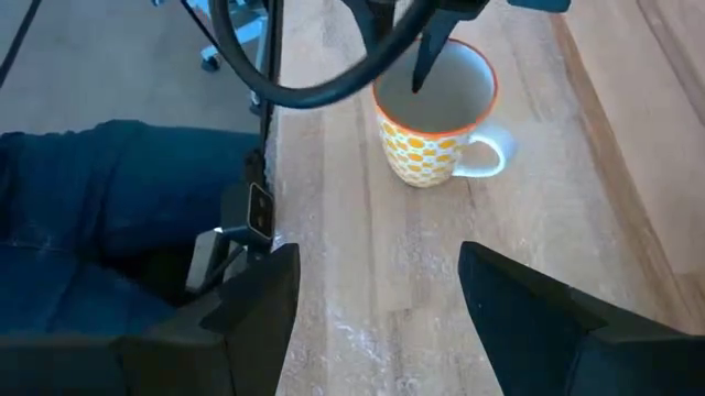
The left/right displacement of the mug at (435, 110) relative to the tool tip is 50 mm to the right.
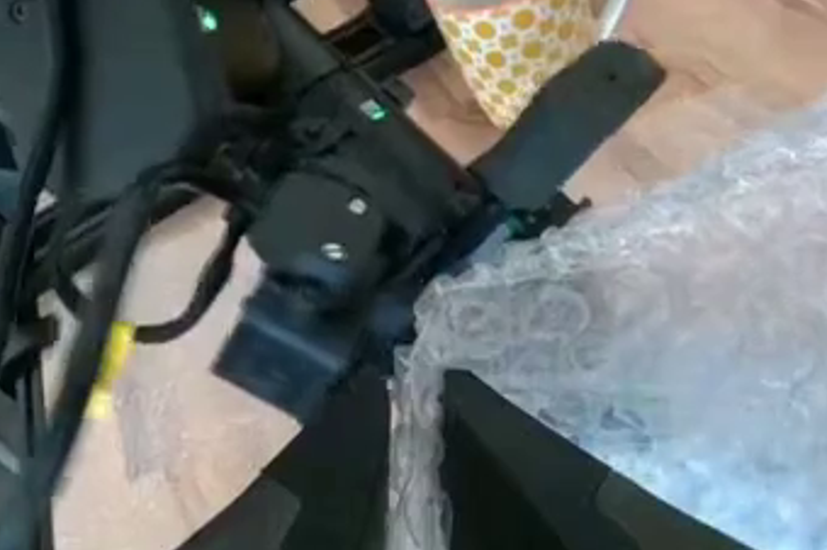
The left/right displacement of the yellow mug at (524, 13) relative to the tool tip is 77 mm to the right.
